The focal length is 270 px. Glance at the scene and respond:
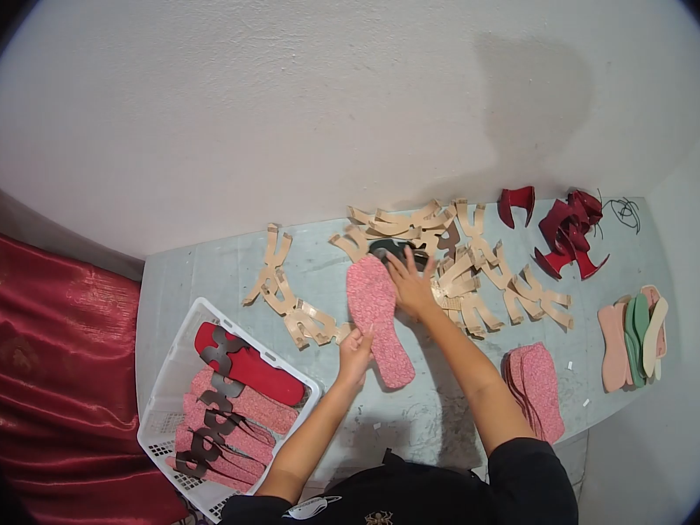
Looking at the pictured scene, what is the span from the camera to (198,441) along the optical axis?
1.487 ft

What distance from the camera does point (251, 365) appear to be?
1.589 feet

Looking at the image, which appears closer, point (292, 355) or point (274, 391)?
point (274, 391)

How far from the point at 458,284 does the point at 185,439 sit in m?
0.762

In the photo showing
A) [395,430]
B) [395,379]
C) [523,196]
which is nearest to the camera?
[395,379]

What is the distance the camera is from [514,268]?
59.3 centimetres

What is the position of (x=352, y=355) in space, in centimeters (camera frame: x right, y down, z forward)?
(0.4, 15.7, 44.1)

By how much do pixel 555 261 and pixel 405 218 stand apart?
436 mm

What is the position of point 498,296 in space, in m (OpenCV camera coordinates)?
(0.361, 0.083, 0.583)

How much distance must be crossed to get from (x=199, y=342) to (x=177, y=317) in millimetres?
325

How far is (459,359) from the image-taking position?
1.249 ft

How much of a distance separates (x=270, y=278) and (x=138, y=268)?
0.609m

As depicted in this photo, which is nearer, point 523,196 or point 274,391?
point 274,391

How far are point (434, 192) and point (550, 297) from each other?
0.409 m

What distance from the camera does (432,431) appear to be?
50.5 centimetres

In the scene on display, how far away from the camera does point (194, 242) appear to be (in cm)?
77.6

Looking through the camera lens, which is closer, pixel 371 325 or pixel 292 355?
pixel 371 325

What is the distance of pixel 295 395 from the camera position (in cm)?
45.7

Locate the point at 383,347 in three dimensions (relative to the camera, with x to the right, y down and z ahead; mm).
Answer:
(60, 153, 468)

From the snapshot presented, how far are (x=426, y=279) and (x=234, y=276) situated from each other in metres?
0.519

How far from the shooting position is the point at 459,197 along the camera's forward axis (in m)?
0.632

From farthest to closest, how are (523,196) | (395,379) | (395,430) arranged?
(523,196) → (395,430) → (395,379)

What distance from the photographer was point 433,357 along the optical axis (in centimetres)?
56.7
